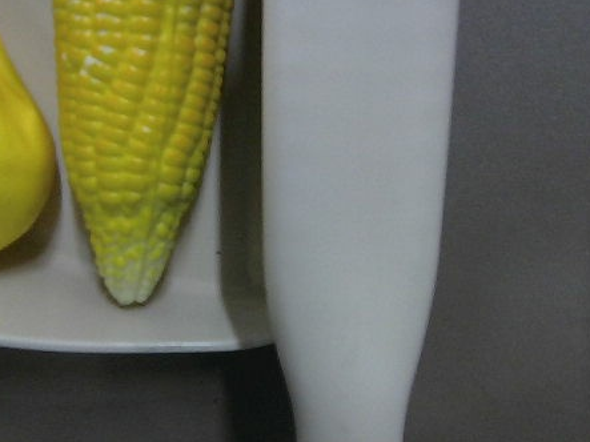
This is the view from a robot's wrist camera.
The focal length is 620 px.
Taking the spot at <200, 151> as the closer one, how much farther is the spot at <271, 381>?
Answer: ~4.3cm
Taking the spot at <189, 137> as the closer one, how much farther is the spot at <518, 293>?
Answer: ~3.5cm
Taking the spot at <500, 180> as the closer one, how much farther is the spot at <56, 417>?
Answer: ~3.1cm
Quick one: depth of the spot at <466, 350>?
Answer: ~21.0cm
